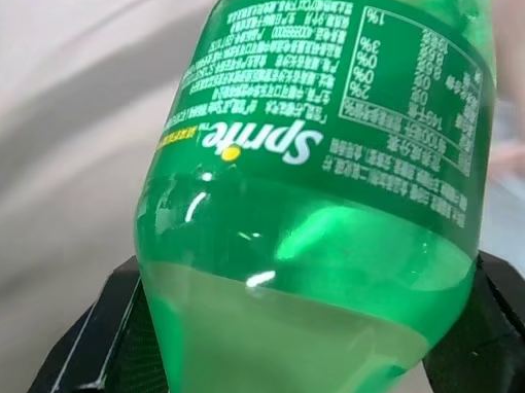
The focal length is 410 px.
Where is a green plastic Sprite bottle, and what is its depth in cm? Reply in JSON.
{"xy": [324, 181], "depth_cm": 5.3}
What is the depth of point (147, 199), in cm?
6.2
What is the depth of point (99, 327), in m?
0.064
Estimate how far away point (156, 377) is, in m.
0.073
